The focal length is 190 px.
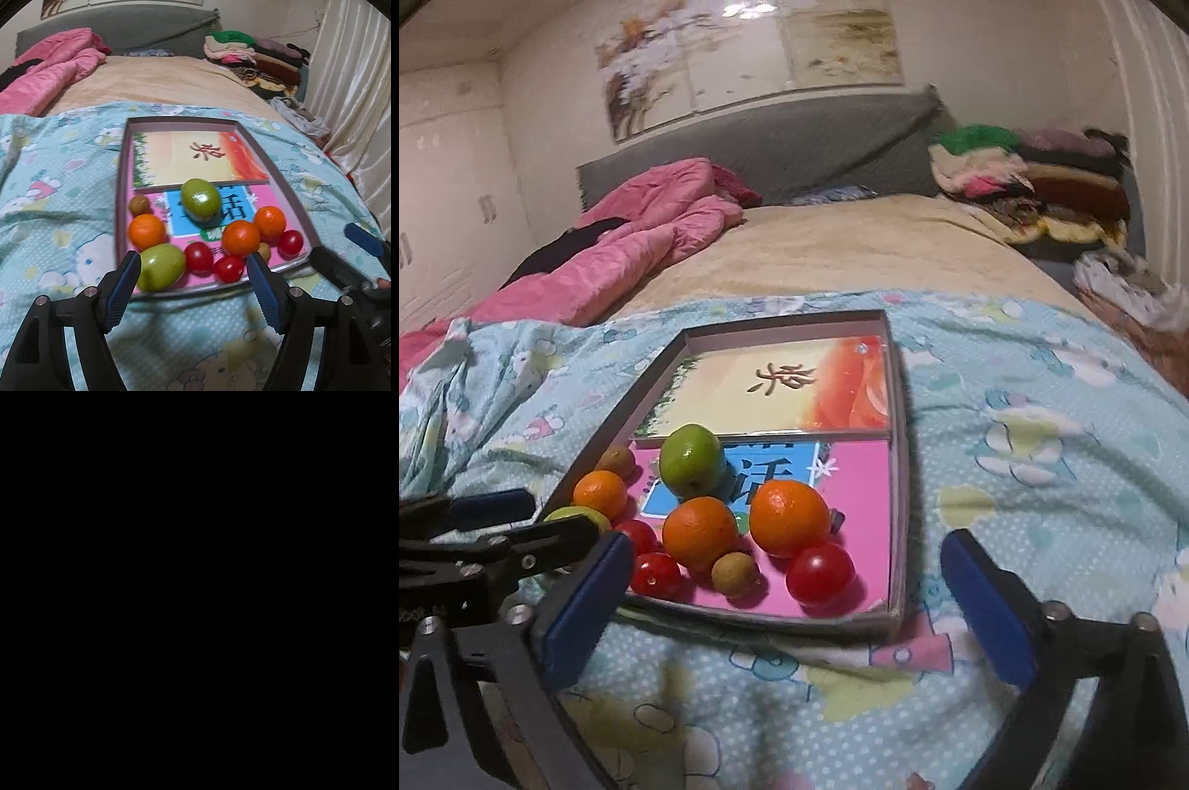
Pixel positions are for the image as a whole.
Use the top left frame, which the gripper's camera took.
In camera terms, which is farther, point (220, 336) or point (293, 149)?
point (293, 149)

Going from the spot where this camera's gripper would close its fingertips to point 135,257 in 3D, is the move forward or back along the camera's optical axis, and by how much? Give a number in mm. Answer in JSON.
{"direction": "back", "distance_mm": 24}

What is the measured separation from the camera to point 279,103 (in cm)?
126.8

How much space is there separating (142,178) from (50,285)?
17.1 cm

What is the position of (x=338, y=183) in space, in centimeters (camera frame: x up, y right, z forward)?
(3.2, 33.1, 33.8)

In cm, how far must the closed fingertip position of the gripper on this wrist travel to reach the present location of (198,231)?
7.6

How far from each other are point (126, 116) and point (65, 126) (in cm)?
13.7

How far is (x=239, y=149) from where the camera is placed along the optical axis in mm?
320

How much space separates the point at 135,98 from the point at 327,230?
542 millimetres

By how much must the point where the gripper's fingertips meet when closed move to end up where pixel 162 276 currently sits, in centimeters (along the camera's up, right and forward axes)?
(-2.0, -2.5, 0.4)

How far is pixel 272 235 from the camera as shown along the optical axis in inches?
7.47

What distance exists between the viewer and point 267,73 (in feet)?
4.294

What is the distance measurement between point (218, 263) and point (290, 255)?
88 millimetres

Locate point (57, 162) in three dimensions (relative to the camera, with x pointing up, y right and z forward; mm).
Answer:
(56, -216, 231)

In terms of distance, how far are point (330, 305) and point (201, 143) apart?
29.2 cm

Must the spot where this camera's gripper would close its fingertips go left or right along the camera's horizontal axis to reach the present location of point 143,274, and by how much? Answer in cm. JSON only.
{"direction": "left", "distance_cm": 4.0}

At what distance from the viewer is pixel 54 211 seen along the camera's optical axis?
166 mm

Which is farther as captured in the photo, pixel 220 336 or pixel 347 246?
pixel 347 246

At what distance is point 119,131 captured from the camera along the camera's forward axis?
32.4 centimetres

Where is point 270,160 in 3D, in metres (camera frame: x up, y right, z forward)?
(0.057, 0.122, 0.283)

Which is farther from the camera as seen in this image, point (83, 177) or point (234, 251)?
point (83, 177)

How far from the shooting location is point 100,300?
0.065m

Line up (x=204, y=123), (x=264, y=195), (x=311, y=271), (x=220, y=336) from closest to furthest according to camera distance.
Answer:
1. (x=220, y=336)
2. (x=311, y=271)
3. (x=264, y=195)
4. (x=204, y=123)

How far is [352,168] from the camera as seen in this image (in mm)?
1025

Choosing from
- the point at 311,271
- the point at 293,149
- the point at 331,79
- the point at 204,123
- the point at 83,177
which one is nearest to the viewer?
the point at 311,271

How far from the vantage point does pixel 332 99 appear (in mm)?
1160

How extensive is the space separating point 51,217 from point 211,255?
0.616 ft
